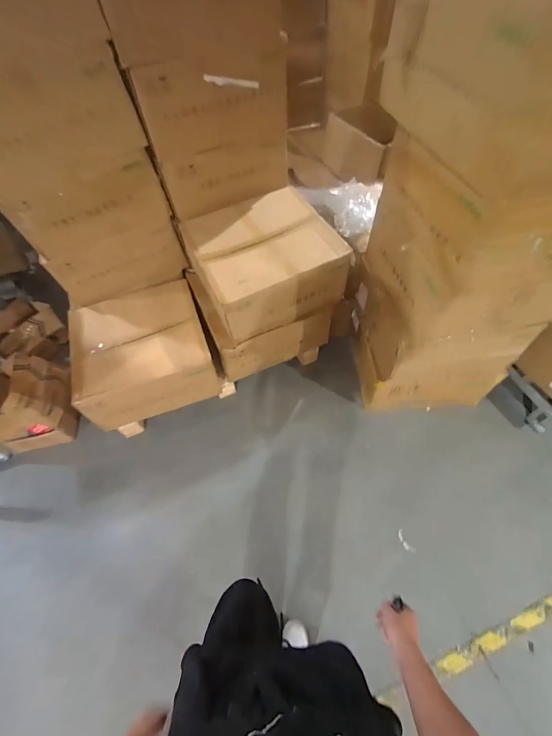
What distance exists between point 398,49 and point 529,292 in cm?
77.4

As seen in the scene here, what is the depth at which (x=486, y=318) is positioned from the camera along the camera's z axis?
118.4 centimetres

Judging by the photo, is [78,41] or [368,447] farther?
[368,447]

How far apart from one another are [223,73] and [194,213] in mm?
492

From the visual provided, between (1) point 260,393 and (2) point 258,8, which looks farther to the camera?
(1) point 260,393

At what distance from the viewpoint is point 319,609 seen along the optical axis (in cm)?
120.3

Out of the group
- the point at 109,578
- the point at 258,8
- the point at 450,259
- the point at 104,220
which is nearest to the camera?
the point at 450,259

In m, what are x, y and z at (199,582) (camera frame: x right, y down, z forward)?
(-0.328, 0.917, 1.406)

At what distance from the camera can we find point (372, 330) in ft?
4.854

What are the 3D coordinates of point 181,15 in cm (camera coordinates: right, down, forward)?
(-27.9, -104.1, 97.2)

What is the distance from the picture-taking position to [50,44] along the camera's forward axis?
0.880 meters

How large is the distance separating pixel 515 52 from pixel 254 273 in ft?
2.835

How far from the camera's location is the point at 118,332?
4.982 feet

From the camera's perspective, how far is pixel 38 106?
962mm

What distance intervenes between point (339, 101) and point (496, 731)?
3.042m

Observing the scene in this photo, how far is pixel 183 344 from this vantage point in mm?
1390

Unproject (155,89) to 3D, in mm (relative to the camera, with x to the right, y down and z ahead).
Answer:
(-395, -908, 1073)

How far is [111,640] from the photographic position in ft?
3.740

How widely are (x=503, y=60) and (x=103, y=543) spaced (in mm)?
2023

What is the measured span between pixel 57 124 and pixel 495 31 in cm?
115.6

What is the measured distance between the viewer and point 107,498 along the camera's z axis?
5.073ft

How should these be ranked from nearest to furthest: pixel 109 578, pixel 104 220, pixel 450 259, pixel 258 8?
pixel 450 259 < pixel 258 8 < pixel 104 220 < pixel 109 578
